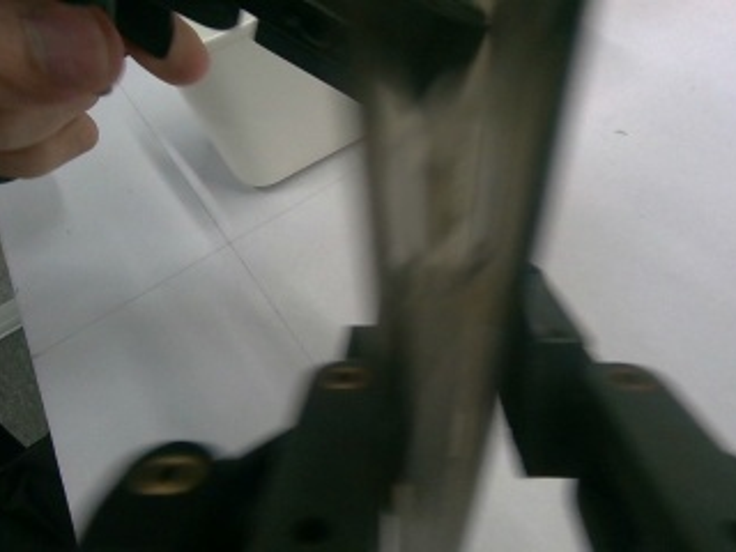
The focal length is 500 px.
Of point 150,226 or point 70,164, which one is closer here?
point 150,226

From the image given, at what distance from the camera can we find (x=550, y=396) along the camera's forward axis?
0.248 ft

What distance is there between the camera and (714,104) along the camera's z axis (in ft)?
0.887

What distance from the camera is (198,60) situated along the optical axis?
5.63 inches

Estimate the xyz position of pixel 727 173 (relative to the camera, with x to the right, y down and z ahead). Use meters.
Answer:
(0.183, -0.052, 0.239)

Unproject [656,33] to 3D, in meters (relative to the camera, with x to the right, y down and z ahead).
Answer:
(0.195, -0.164, 0.320)

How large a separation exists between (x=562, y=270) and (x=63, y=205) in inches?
11.52

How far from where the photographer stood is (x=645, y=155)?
25.7 cm

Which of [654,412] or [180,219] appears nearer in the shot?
[654,412]

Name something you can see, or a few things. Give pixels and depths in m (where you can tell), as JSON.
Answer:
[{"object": "tray", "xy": [267, 113], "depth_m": 0.254}, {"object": "plate", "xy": [463, 173]}]

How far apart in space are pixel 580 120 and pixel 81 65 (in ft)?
0.855

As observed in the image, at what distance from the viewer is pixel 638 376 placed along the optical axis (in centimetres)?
7.2

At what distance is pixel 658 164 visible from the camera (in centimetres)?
25.1

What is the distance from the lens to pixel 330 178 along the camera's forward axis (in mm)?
291

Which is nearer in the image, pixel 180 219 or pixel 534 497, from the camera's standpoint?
pixel 534 497

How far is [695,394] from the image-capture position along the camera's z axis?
0.590 feet

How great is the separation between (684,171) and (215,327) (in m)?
0.249

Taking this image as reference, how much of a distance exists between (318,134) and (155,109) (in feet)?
0.512
